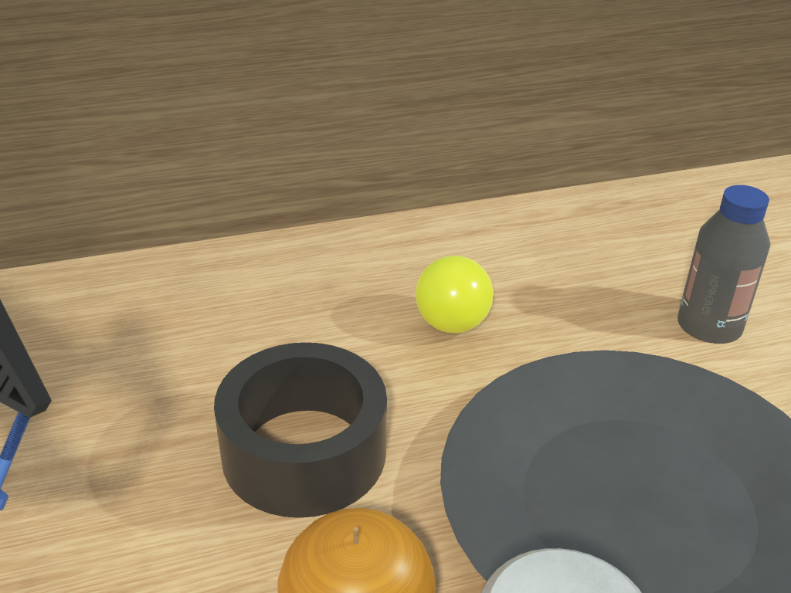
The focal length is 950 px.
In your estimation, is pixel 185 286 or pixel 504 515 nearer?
pixel 504 515

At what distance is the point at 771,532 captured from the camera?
554 mm

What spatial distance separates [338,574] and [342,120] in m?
2.003

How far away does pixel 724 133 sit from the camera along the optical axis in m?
2.340

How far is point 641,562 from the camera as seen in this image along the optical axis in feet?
1.767

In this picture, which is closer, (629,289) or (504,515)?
(504,515)

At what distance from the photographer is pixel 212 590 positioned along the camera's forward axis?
524mm

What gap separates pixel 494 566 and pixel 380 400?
0.121 metres

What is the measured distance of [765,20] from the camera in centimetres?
293.3

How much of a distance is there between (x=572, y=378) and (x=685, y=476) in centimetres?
9.8

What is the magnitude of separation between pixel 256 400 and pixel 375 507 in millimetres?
105

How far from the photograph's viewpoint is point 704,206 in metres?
0.848

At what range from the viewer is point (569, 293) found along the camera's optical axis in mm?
743

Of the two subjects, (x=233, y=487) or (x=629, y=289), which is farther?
(x=629, y=289)

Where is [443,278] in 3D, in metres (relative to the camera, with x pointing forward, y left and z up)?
(0.669, -0.034, 0.013)

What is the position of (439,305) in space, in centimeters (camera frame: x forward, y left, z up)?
(66.9, -3.1, -0.6)

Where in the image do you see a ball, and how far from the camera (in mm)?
[454, 294], 665 mm

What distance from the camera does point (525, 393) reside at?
0.631 metres
